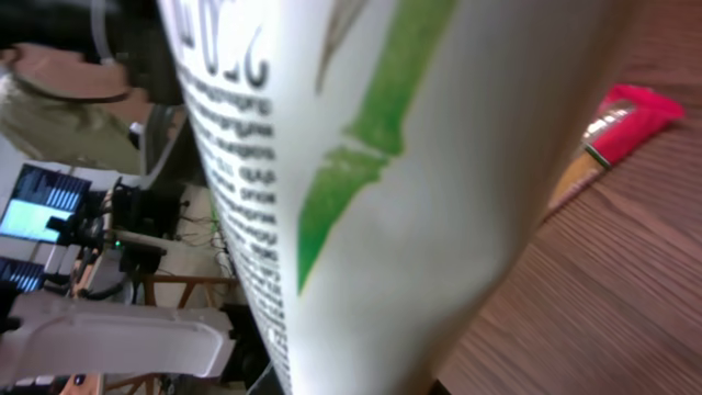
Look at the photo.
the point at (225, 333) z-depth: 427 mm
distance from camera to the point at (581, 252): 323 mm
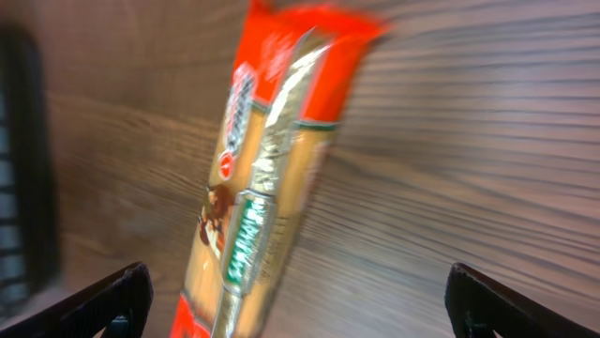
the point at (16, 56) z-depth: 320 mm
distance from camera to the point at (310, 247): 234 mm
